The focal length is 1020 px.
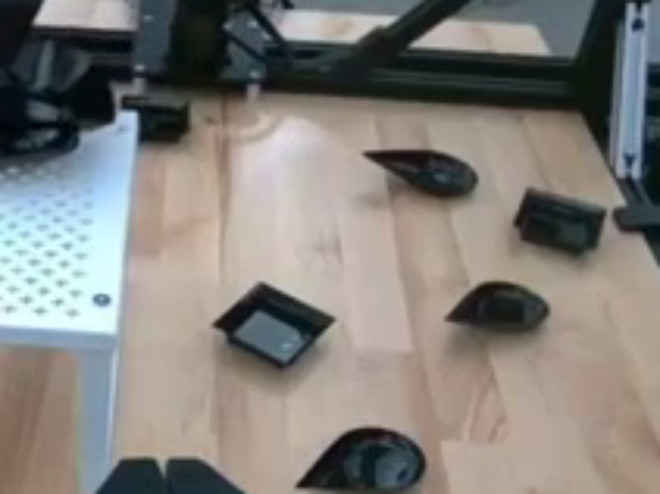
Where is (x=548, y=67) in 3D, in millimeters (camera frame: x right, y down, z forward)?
(199, -169, 1069)

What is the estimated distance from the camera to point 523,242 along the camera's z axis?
0.86m

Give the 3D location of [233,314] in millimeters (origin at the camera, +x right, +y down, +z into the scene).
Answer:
(-68, 47, 710)

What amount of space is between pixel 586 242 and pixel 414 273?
0.14 m

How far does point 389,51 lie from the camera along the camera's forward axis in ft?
3.32

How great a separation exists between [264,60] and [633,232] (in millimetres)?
356

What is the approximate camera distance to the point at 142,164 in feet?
2.85

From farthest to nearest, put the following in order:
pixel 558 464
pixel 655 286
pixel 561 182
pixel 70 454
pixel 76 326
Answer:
pixel 561 182, pixel 655 286, pixel 558 464, pixel 70 454, pixel 76 326

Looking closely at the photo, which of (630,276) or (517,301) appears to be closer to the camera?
(517,301)

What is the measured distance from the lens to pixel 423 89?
40.03 inches

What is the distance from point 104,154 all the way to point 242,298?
6.18 inches

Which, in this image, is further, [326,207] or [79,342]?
[326,207]

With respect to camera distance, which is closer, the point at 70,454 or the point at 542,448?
the point at 70,454

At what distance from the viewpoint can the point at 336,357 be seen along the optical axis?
712mm

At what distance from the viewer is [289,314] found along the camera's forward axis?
71.6 cm

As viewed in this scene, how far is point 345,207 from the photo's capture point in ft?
2.82

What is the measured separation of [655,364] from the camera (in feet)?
2.51

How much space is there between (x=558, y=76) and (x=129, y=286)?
1.686ft

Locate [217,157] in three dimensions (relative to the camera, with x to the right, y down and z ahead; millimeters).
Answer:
(-100, -77, 894)

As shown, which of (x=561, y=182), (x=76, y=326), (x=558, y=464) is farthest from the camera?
(x=561, y=182)

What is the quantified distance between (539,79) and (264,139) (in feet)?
0.93

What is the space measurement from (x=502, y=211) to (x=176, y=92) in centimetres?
31.5

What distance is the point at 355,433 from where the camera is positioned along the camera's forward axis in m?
0.63
